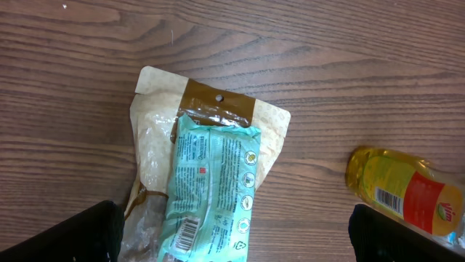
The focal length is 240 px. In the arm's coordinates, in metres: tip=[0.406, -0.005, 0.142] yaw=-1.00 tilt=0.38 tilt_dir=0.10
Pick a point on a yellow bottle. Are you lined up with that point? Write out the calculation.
Yellow bottle: pixel (407, 190)
Going straight down, the gripper lands at: (209, 156)
Gap right in the picture ≈ 0.176 m
Gap up in the picture ≈ -0.031 m
Picture right, in the arm's axes = (cos(yaw), sin(yaw)) = (cos(-1.00), sin(-1.00)) = (0.540, -0.841)
Picture up, in the arm's axes = (-sin(yaw), cos(yaw)) = (0.841, 0.540)
Move = gap right × picture right + gap up × picture up = 0.176 × (0.540, -0.841) + (-0.031) × (0.841, 0.540) = (0.069, -0.165) m
New position = tip + move = (0.406, -0.005) + (0.069, -0.165) = (0.475, -0.170) m
Length of the move = √(0.069² + (-0.165)²) = 0.179 m
Lined up (within 0.02 m)? 0.179 ≥ 0.02, so no
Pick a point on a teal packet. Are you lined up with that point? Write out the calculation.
Teal packet: pixel (204, 236)
Going straight down, the gripper lands at: (209, 156)
Gap right in the picture ≈ -0.006 m
Gap up in the picture ≈ -0.066 m
Picture right, in the arm's axes = (cos(yaw), sin(yaw)) = (cos(-1.00), sin(-1.00)) = (0.540, -0.841)
Picture up, in the arm's axes = (-sin(yaw), cos(yaw)) = (0.841, 0.540)
Move = gap right × picture right + gap up × picture up = -0.006 × (0.540, -0.841) + (-0.066) × (0.841, 0.540) = (-0.059, -0.031) m
New position = tip + move = (0.406, -0.005) + (-0.059, -0.031) = (0.347, -0.036) m
Length of the move = √((-0.059)² + (-0.031)²) = 0.067 m
Lined up (within 0.02 m)? 0.067 ≥ 0.02, so no
